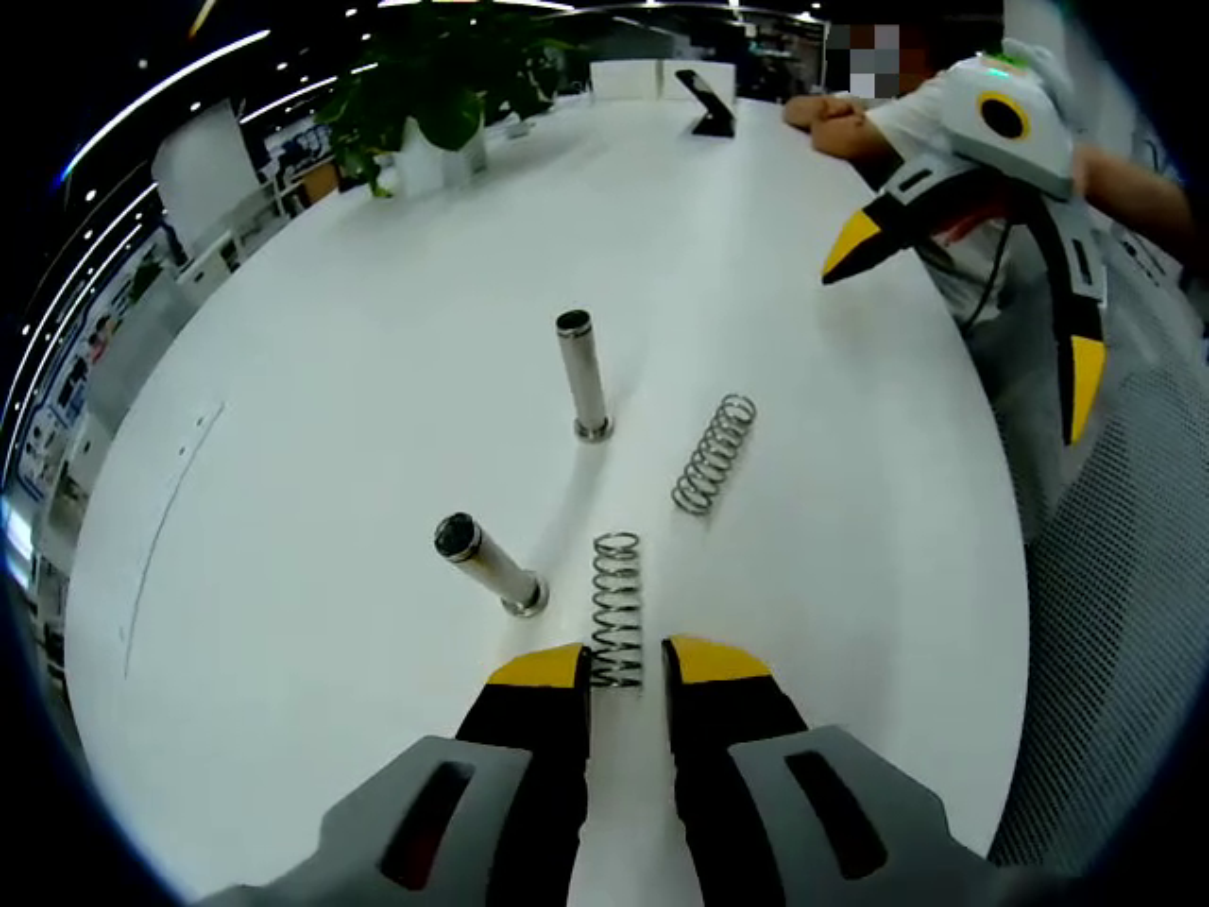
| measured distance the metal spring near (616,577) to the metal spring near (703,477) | 5.2 centimeters |
